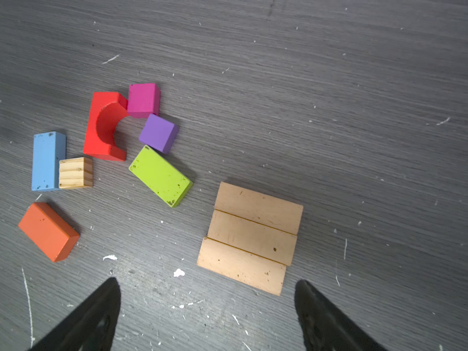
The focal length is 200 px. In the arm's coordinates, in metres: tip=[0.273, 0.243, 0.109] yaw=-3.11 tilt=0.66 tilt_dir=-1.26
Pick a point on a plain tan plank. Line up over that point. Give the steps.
Plain tan plank: at (235, 263)
Going straight down, the gripper lands at: (225, 253)
Error right in the image ~ 0.009 m
Error up in the image ~ -0.008 m
Image right, in the arm's axes = (cos(yaw), sin(yaw)) = (cos(-3.11), sin(-3.11)) = (-1.000, -0.032)
Image up, in the arm's axes = (-sin(yaw), cos(yaw)) = (0.032, -1.000)
Move = error right * image right + error up * image up = 0.009 * (-1.000, -0.032) + (-0.008) * (0.032, -1.000) = (-0.009, 0.008) m
New position = tip + move = (0.273, 0.243) + (-0.009, 0.008) = (0.264, 0.251) m
Distance to move = sqrt((-0.009)**2 + 0.008**2) = 0.012 m
Already lined up (within 0.02 m)? 0.012 < 0.02, so yes
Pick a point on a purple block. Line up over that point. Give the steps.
Purple block: at (159, 132)
Going straight down, the gripper lands at: (225, 253)
Error right in the image ~ -0.064 m
Error up in the image ~ 0.108 m
Image right, in the arm's axes = (cos(yaw), sin(yaw)) = (cos(-3.11), sin(-3.11)) = (-1.000, -0.032)
Image up, in the arm's axes = (-sin(yaw), cos(yaw)) = (0.032, -1.000)
Move = error right * image right + error up * image up = -0.064 * (-1.000, -0.032) + 0.108 * (0.032, -1.000) = (0.067, -0.106) m
New position = tip + move = (0.273, 0.243) + (0.067, -0.106) = (0.340, 0.137) m
Distance to move = sqrt(0.067**2 + (-0.106)**2) = 0.125 m
Already lined up (within 0.02 m)? 0.125 >= 0.02, so no
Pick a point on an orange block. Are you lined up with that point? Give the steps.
Orange block: at (52, 234)
Going straight down, the gripper lands at: (225, 253)
Error right in the image ~ -0.177 m
Error up in the image ~ 0.013 m
Image right, in the arm's axes = (cos(yaw), sin(yaw)) = (cos(-3.11), sin(-3.11)) = (-1.000, -0.032)
Image up, in the arm's axes = (-sin(yaw), cos(yaw)) = (0.032, -1.000)
Move = error right * image right + error up * image up = -0.177 * (-1.000, -0.032) + 0.013 * (0.032, -1.000) = (0.177, -0.007) m
New position = tip + move = (0.273, 0.243) + (0.177, -0.007) = (0.450, 0.236) m
Distance to move = sqrt(0.177**2 + (-0.007)**2) = 0.177 m
Lined up (within 0.02 m)? 0.177 >= 0.02, so no
